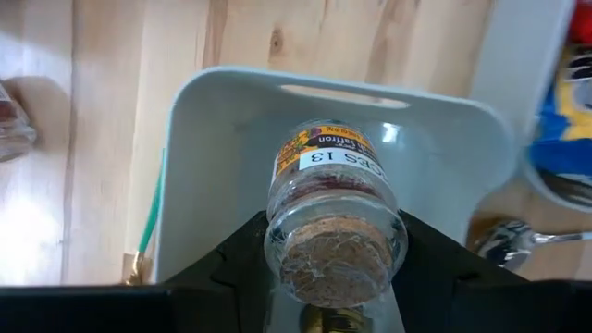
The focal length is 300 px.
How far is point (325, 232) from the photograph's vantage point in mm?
73

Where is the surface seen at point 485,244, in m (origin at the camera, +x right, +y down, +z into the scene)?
(0.109, 0.044, 0.174)

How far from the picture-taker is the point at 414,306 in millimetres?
77

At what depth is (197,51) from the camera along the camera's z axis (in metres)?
0.198

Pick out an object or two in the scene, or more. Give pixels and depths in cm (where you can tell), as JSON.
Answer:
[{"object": "pale bin", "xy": [200, 147], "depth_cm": 15.0}, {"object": "small glass spice jar", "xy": [330, 193]}]

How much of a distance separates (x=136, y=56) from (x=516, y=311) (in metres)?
0.235

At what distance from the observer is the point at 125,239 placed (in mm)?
220

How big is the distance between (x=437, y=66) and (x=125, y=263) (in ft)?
0.841

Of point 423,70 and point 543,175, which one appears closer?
point 543,175

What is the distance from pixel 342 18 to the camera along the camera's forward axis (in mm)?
187

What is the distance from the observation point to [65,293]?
0.036 meters

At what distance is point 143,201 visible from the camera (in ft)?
0.704

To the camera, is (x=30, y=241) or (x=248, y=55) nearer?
(x=248, y=55)

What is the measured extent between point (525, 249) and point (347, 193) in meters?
0.162

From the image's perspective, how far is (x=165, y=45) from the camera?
20.0 cm

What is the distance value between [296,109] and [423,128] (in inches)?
3.05

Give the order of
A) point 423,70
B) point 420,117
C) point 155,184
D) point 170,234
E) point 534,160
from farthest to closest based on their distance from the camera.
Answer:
point 155,184
point 423,70
point 420,117
point 170,234
point 534,160

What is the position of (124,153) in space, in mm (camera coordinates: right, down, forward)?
(-124, -12, 212)
